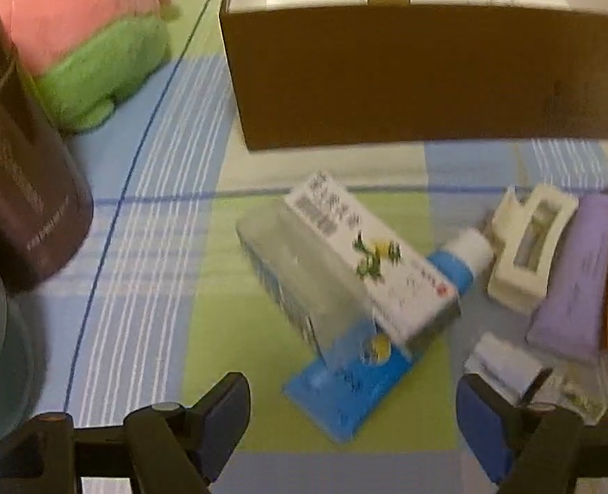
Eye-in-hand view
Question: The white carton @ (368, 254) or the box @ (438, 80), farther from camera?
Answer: the box

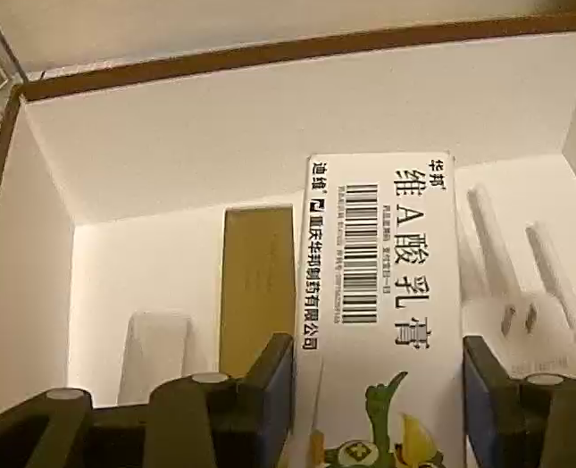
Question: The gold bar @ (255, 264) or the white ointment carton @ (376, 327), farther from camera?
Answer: the gold bar

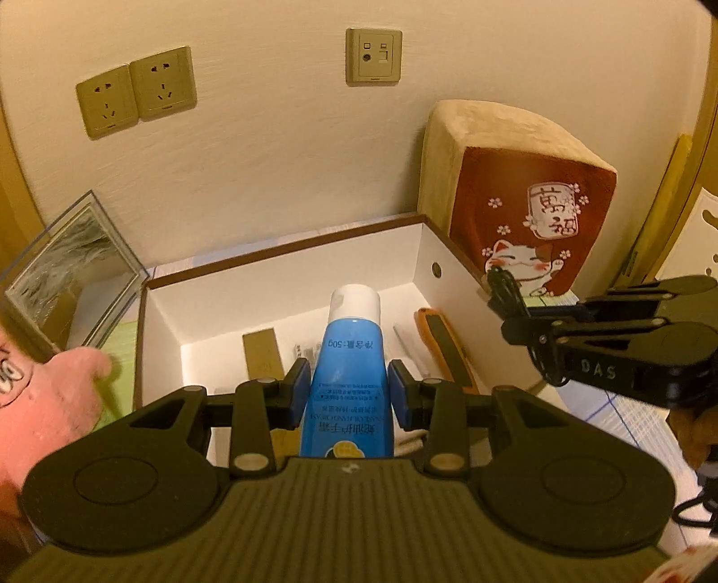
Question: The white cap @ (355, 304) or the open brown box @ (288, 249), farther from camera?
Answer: the open brown box

